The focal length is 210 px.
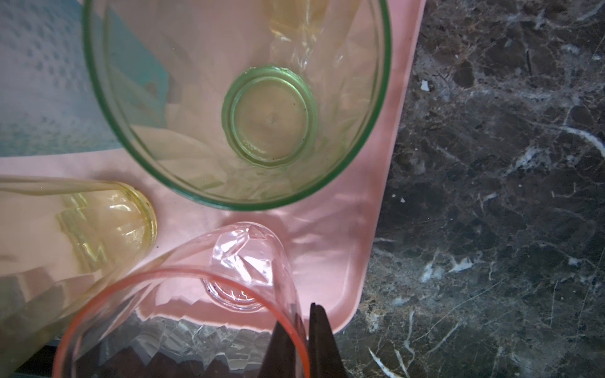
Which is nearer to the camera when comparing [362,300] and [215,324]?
[215,324]

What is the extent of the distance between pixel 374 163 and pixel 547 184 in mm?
142

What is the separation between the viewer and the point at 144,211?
148mm

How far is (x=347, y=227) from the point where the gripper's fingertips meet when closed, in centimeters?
8.1

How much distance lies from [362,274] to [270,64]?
0.152 metres

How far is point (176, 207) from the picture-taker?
0.153m

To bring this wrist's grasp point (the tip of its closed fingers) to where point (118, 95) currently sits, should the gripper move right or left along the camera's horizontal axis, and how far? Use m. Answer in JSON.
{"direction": "left", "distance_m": 0.052}

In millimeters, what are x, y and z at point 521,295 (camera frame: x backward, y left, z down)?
(-178, -187, 79)

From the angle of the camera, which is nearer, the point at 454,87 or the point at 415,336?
the point at 454,87

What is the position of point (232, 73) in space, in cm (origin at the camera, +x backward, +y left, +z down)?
(-14.4, 4.6, -7.7)

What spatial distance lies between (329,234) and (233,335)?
0.316ft

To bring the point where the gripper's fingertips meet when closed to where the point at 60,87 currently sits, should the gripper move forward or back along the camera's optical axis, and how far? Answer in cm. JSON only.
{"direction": "back", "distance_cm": 1.8}

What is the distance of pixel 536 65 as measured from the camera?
156mm

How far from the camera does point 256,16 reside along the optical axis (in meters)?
0.141

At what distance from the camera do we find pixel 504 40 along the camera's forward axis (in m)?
0.153

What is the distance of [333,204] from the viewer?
15.8 cm

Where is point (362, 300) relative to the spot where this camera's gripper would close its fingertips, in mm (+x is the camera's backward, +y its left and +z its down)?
(-78, -52, 29)

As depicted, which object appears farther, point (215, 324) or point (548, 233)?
point (548, 233)

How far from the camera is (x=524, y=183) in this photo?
16.7 cm

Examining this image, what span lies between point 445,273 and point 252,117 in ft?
0.617

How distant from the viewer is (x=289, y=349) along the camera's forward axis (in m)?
0.072

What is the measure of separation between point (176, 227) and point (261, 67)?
0.122 meters

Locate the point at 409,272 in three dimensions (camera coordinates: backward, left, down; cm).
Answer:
(-17.1, -8.8, 5.8)

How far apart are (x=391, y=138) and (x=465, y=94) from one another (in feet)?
0.228

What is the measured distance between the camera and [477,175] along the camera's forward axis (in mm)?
164
